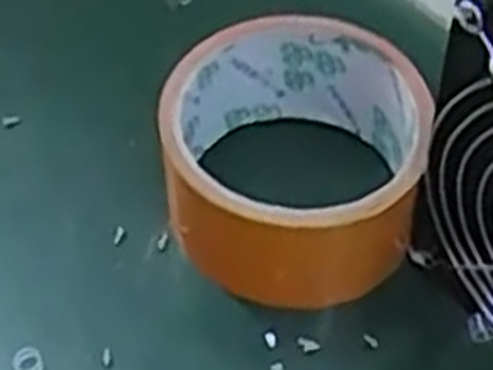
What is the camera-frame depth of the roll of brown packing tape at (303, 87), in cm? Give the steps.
Edge pixels: (299, 14), (299, 310)
True size across the line of sight ~ 9.9 cm
Apparent size = 310 - 14 = 296 px
Focal length ~ 1070 px
Distance from the camera = focal length * true size / apparent size = 1070 * 9.9 / 296 = 35.8 cm
